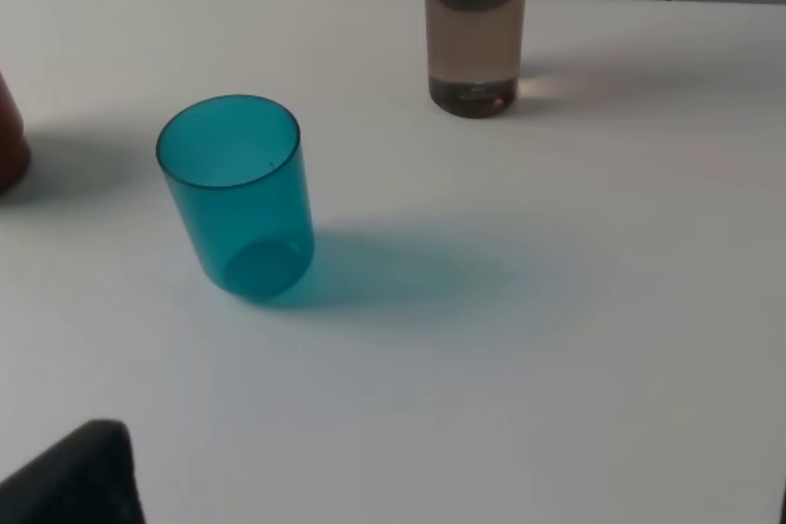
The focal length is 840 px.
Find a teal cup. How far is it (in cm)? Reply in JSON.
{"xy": [242, 195], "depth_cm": 39.6}
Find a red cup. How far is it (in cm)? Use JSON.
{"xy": [2, 127], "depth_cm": 50.4}
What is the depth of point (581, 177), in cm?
53.6
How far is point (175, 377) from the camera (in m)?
0.431
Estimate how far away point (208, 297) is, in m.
0.465
